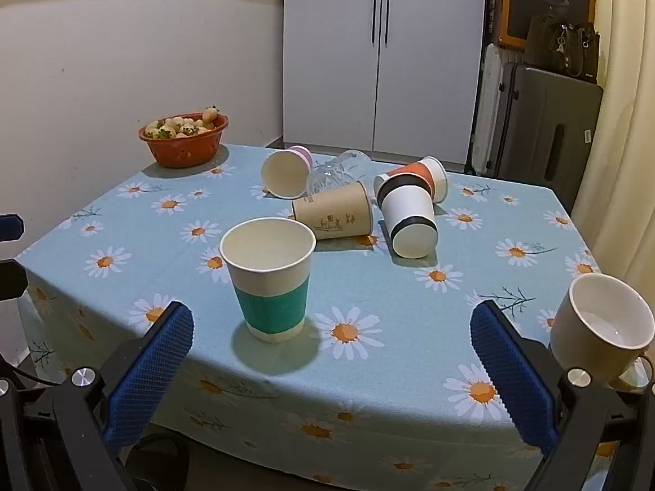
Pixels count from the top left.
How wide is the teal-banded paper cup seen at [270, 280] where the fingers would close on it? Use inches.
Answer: 2.4 in
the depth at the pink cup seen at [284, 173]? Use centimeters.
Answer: 51.3 cm
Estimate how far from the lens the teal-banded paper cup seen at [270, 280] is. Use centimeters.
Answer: 24.3 cm
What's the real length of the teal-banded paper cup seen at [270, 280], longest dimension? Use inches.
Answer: 4.1 in
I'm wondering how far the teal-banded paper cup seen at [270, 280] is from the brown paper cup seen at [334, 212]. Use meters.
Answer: 0.170 m
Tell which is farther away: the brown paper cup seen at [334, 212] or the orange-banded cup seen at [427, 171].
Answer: the orange-banded cup
